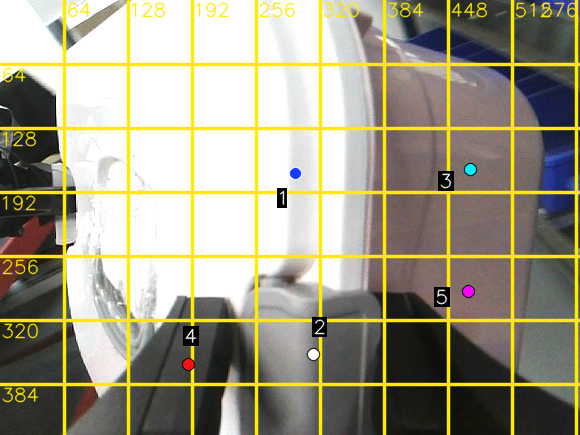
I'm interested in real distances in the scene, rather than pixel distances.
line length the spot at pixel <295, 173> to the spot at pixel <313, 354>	3.6 centimeters.
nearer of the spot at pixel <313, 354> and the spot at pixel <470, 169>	The spot at pixel <313, 354>.
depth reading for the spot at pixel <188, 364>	7.9 centimeters.
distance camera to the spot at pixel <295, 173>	9.4 centimeters.
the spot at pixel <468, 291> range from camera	13.8 centimeters.
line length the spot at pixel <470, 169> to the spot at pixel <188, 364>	9.4 centimeters.
